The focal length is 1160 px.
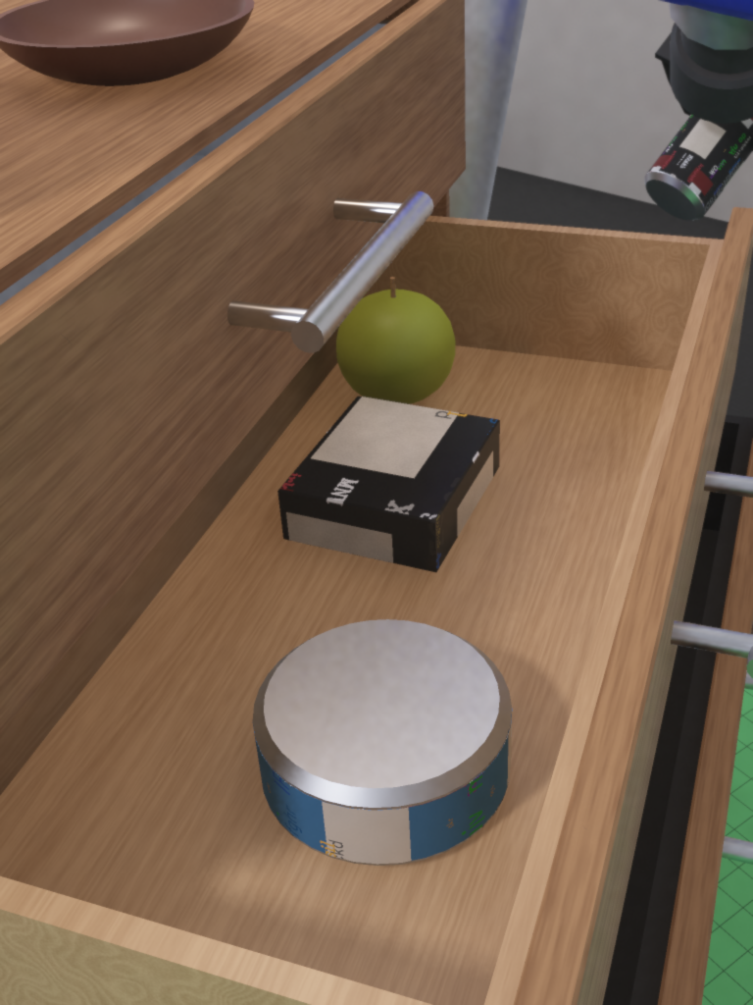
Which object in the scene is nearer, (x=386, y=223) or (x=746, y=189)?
(x=386, y=223)

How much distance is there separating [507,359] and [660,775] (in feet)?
0.786

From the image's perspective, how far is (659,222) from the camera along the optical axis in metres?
3.305

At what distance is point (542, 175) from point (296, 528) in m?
3.365

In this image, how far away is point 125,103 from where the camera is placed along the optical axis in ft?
1.272

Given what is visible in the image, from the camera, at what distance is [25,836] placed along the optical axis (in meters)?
0.382

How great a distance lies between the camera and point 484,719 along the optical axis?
367 millimetres

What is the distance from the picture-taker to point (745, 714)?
0.690 metres

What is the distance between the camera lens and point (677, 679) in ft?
1.857

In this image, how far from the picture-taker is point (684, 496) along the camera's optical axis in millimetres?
369

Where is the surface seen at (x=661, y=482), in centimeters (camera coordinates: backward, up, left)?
(-37.6, 0.7, -9.3)

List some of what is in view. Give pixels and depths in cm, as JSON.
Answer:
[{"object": "box", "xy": [391, 482], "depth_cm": 49.4}]

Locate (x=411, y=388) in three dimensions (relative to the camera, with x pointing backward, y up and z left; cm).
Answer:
(-57.5, 5.7, -1.7)

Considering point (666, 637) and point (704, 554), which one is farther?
point (704, 554)

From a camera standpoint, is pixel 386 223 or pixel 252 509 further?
pixel 252 509

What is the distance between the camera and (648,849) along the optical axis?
0.485 metres

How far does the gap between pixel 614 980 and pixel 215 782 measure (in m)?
0.173

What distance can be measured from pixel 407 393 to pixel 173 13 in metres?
0.209
